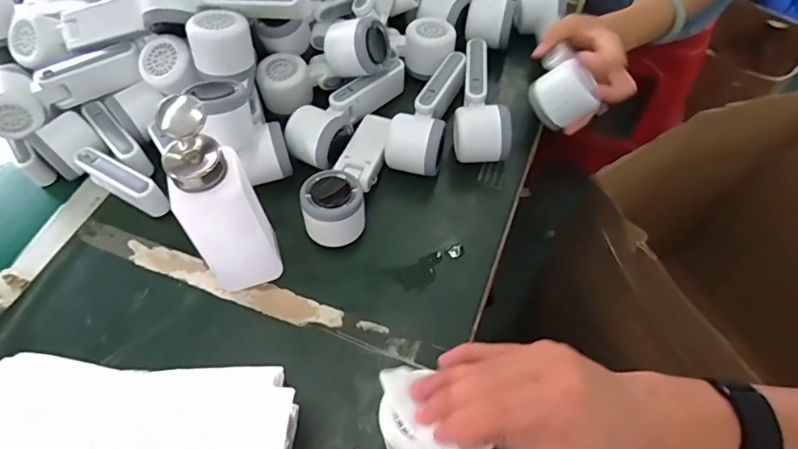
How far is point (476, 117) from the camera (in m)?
0.533
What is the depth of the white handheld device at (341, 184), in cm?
51.5
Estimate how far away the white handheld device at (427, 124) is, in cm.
55.4
